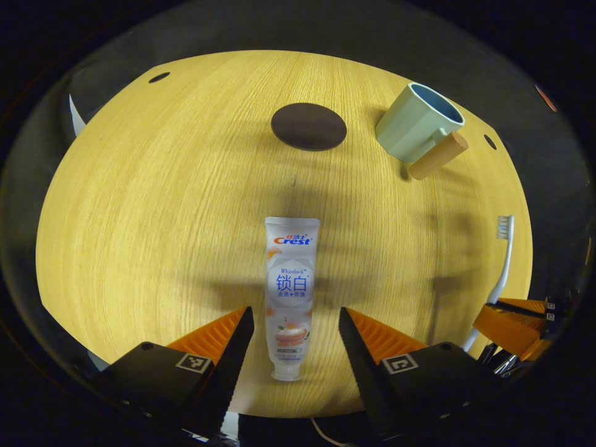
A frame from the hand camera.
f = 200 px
> What's the z-distance of the surface at (462, 207) from the camera?
187 mm
> Find the distance between the surface at (264, 362) and the desk located at (148, 217).
183 mm
> How far back from the lens is the surface at (264, 362)?
130 mm
> I'd like the distance from the camera to the surface at (151, 131).
169 mm
